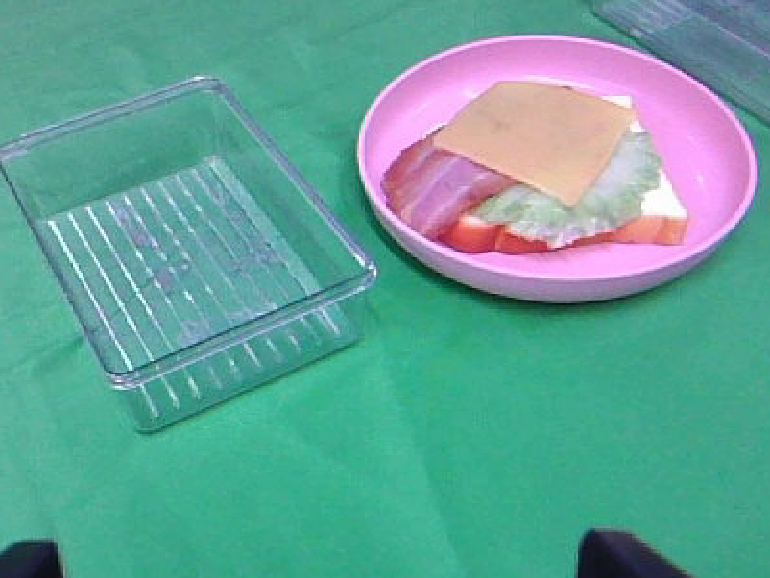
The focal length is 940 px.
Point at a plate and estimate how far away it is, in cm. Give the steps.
Location: (705, 146)
Opposite edges: (360, 168), (755, 168)
Size in pixels = 755 - 360 = 395 px
True size ≈ 20.7 cm
Depth = focal length * true size / size in pixels = 940 * 20.7 / 395 = 49.3 cm
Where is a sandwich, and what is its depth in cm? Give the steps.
Location: (542, 166)
Opposite edges: (390, 167), (663, 167)
Size in pixels = 663 - 390 = 273 px
True size ≈ 14.5 cm
Depth = focal length * true size / size in pixels = 940 * 14.5 / 273 = 49.9 cm
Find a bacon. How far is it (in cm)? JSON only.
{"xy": [431, 185], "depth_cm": 50.4}
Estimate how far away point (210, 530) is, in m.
0.405
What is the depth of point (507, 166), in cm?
50.2
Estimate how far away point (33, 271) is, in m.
0.515
